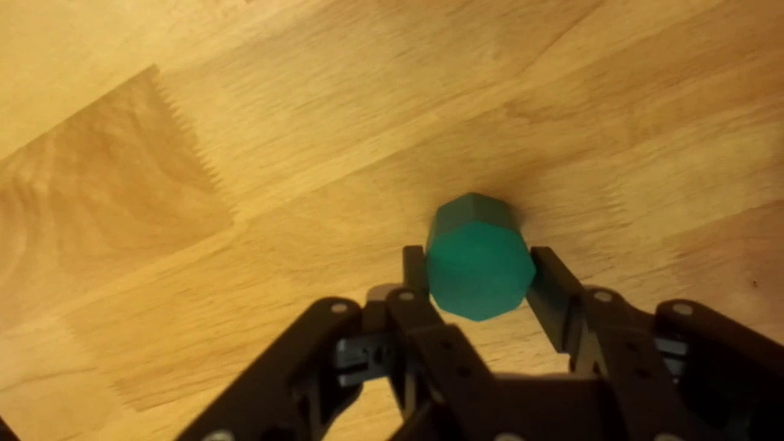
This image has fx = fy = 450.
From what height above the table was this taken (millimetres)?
187
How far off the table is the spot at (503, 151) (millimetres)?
0
